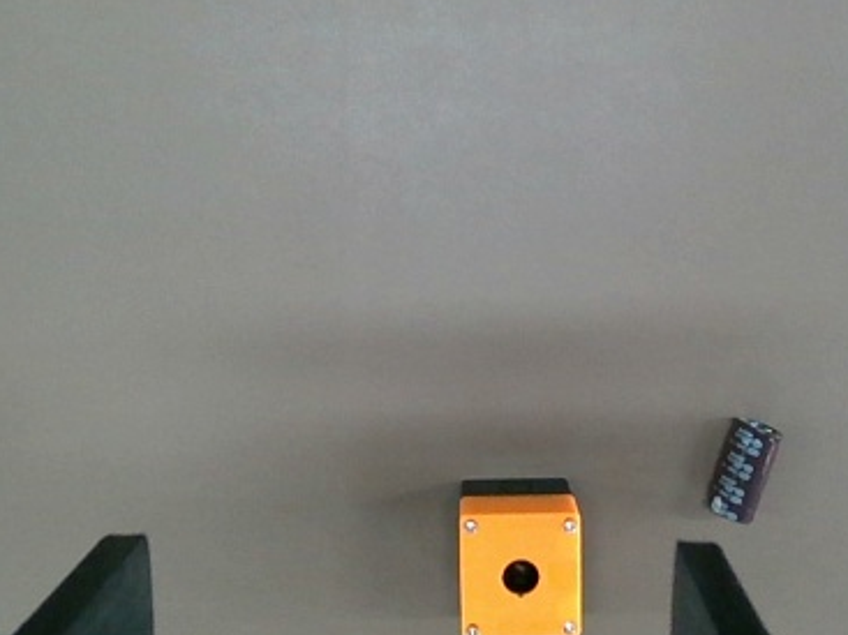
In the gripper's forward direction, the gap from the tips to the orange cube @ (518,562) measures 36.3 centimetres.
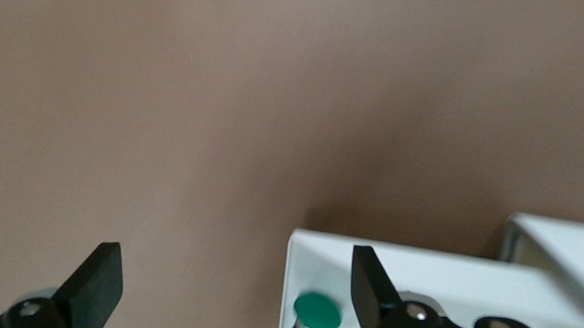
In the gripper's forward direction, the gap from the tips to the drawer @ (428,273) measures 11.8 centimetres.
